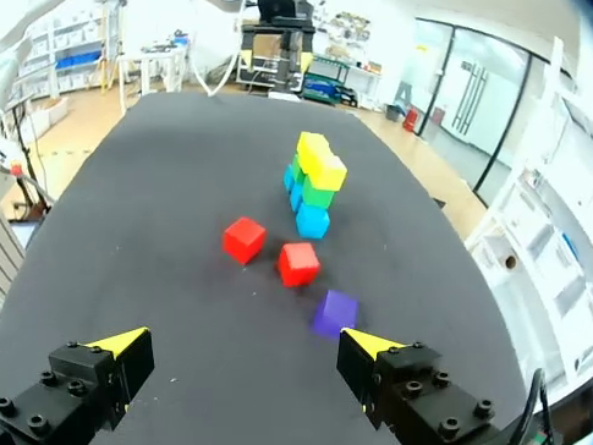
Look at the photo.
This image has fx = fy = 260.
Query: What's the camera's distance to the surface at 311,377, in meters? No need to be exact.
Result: 0.18 meters
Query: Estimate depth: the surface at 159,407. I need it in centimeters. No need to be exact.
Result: 13 centimeters
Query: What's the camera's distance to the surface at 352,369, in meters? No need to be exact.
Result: 0.09 meters
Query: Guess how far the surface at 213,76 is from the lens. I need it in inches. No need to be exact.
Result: 144 inches
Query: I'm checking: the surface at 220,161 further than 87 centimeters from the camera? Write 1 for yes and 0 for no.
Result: 0
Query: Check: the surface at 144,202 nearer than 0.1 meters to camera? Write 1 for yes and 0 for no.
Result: 0
